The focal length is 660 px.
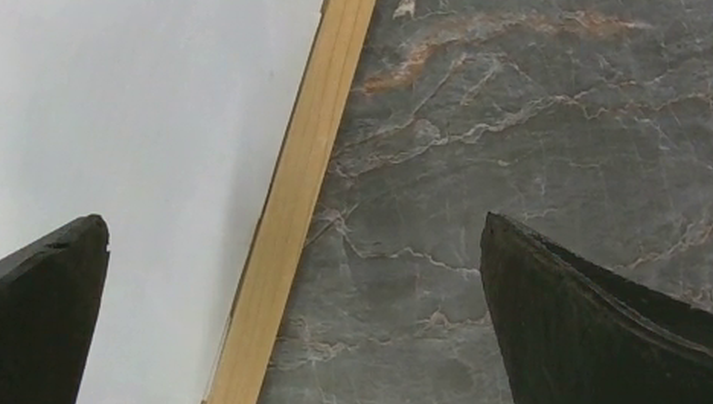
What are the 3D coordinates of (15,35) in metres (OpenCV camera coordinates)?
(-0.117, -0.057, 0.213)

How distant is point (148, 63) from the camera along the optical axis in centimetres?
22.4

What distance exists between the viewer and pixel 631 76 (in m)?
0.269

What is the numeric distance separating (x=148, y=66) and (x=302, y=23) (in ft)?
0.189

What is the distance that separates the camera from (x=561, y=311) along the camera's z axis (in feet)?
0.362

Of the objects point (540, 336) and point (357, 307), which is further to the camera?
point (357, 307)

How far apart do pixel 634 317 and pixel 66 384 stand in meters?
0.099

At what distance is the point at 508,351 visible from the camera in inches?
5.46

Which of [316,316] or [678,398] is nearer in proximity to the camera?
[678,398]

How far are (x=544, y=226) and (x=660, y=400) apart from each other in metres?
0.184

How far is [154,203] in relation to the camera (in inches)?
8.92

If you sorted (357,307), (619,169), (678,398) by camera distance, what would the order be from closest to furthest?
(678,398)
(357,307)
(619,169)

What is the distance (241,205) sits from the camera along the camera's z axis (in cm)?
23.4

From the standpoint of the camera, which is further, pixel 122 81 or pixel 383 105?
pixel 383 105

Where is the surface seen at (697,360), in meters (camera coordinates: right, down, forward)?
(0.036, 0.017, 0.076)

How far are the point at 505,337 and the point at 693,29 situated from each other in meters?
0.198

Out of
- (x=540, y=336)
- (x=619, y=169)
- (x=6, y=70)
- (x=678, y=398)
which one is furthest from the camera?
(x=619, y=169)

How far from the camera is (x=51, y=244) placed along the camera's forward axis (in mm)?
118

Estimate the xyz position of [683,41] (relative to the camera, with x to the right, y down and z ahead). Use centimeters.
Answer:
(13.1, -6.5, 27.3)

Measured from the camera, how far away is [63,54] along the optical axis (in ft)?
0.712

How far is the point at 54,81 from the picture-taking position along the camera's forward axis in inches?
8.53

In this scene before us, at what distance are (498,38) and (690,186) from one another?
0.099 metres

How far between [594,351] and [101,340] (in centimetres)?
17.7
